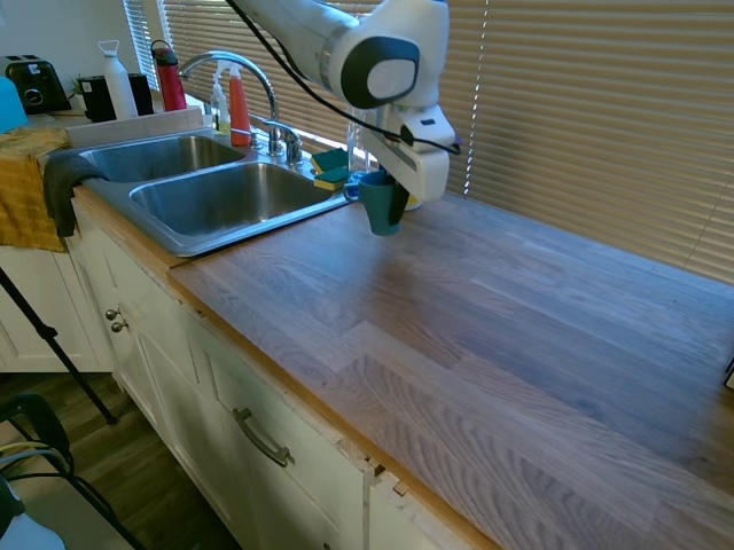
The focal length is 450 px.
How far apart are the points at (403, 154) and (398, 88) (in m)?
0.129
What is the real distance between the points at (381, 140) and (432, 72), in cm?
15.2
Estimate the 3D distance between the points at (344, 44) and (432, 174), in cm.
20.0
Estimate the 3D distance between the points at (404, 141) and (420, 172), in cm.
4.7
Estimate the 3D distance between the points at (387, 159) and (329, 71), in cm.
19.8
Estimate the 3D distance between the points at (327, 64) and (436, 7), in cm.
14.5
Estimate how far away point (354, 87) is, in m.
0.524
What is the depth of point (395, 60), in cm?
52.0
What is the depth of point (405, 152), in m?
0.657
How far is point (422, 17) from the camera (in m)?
0.532
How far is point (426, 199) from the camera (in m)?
0.638
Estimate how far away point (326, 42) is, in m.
0.534
